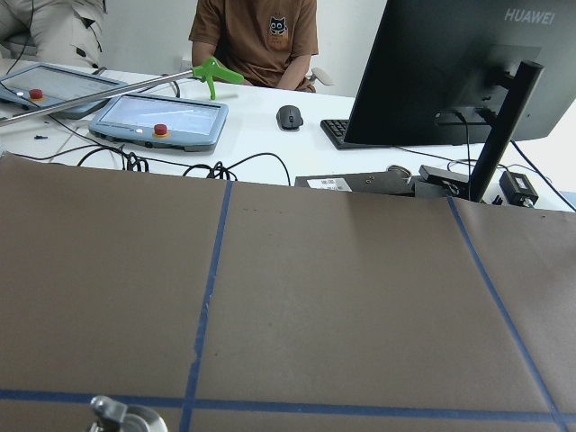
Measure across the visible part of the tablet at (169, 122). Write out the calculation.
Actual size: about 29.6 cm
Opposite edges: (96, 115), (221, 128)
Size in pixels = sqrt((221 - 96)^2 + (128 - 115)^2) = 126 px
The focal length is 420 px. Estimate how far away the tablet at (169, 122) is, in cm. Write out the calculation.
Depth = focal length * actual size / size in pixels = 420 * 29.6 / 126 = 98.7 cm
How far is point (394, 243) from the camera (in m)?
0.655
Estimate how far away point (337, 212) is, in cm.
69.6
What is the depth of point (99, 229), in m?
0.594
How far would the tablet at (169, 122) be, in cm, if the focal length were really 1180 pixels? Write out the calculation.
Depth = focal length * actual size / size in pixels = 1180 * 29.6 / 126 = 277.2 cm
